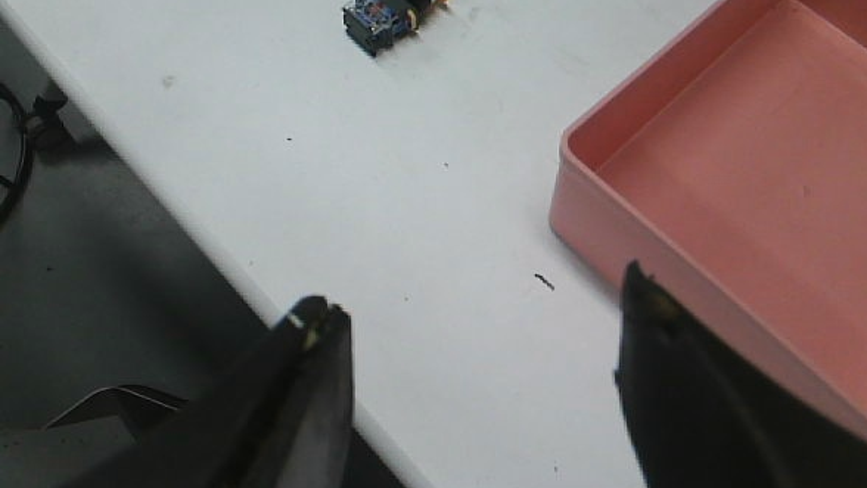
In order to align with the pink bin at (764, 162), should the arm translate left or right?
Right

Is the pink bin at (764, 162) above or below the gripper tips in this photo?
Above

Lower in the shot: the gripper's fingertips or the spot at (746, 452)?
The spot at (746, 452)

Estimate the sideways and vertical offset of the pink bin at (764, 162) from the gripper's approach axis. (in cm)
Right: 20.0 centimeters; down: 11.8 centimeters

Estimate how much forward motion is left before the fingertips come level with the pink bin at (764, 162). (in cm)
37.3 centimeters

